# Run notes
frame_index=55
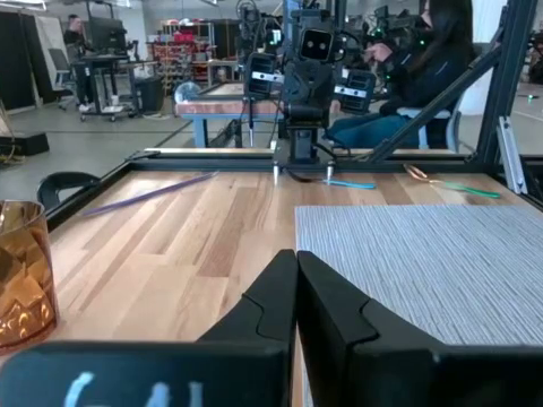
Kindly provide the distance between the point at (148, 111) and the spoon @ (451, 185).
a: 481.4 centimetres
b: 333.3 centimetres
a
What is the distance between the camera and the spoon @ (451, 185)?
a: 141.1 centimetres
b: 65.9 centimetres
b
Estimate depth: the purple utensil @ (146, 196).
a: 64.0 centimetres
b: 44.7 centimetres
a
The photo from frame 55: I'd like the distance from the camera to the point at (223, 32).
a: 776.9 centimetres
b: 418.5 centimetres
b
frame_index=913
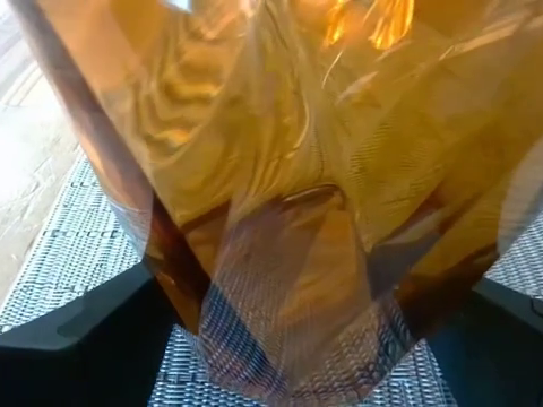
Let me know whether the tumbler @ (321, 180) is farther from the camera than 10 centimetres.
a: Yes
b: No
b
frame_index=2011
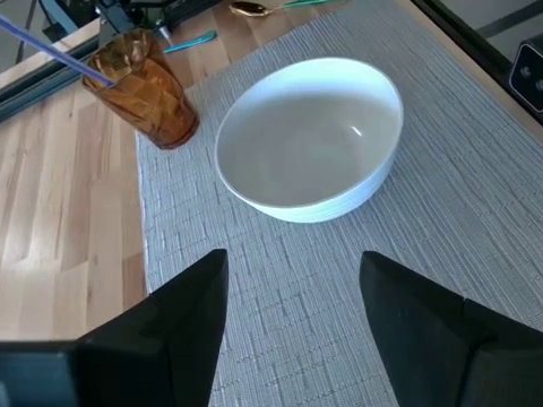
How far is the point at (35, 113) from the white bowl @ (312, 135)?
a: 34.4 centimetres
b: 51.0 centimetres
b
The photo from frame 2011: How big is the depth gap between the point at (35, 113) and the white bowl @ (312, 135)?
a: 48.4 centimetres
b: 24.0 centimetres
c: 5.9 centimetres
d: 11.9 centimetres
b
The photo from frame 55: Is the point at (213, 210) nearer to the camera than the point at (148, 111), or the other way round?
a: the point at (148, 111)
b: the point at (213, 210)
b
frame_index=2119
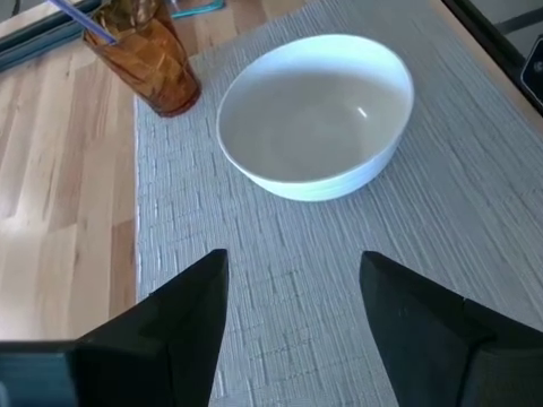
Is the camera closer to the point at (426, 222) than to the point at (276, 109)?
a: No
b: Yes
b
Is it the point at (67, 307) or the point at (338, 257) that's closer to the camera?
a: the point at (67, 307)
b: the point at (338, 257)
b
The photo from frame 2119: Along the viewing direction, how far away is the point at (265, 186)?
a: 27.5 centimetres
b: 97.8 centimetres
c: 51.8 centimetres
a
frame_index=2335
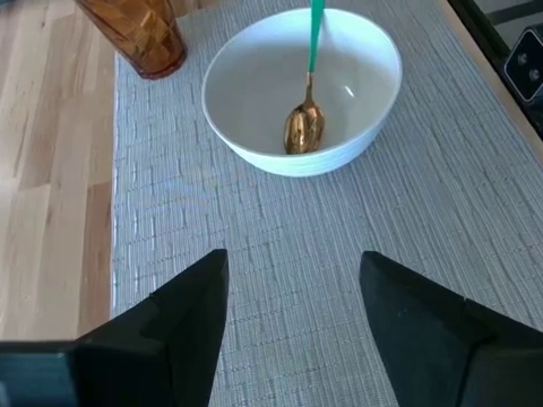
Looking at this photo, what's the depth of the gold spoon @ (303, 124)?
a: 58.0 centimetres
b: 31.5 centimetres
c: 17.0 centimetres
b
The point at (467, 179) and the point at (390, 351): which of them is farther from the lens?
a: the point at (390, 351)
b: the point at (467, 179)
b
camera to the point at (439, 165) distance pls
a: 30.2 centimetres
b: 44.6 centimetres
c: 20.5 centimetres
a
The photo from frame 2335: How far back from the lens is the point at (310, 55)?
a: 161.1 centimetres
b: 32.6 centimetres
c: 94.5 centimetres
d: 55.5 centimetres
b
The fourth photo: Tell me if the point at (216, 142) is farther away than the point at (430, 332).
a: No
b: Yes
b
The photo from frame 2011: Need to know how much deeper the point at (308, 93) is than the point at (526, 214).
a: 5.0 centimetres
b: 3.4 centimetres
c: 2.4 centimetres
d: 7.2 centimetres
d
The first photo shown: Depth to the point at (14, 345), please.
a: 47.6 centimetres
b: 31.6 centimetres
b
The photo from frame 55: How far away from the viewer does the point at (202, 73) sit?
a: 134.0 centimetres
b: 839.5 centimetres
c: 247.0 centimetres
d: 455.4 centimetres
d
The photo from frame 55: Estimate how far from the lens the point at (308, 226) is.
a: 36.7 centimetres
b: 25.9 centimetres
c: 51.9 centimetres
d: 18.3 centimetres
c
